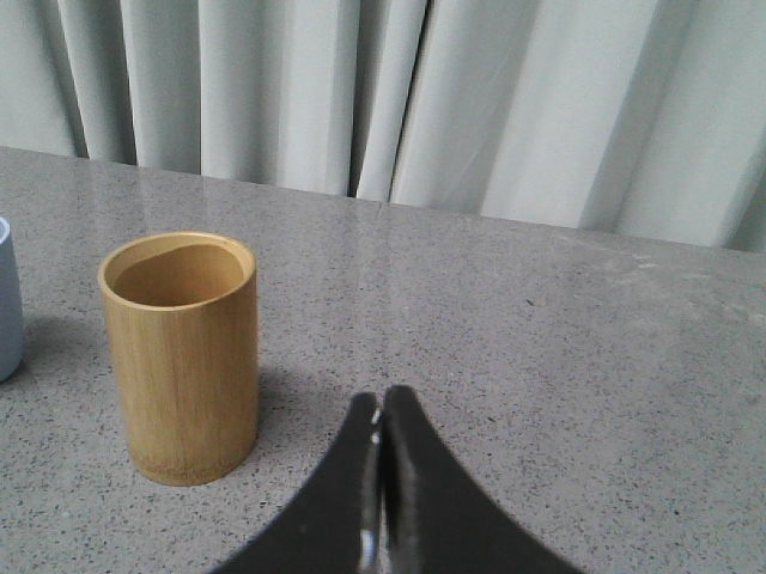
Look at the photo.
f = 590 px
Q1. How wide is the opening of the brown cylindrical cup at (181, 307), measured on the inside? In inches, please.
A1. 3.0 inches

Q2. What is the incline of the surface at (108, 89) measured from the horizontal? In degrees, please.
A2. 90°

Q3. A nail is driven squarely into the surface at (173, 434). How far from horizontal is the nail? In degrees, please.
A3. 2°

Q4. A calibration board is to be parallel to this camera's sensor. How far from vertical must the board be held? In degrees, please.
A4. 32°

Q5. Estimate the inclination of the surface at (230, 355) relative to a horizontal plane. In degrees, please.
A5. 90°

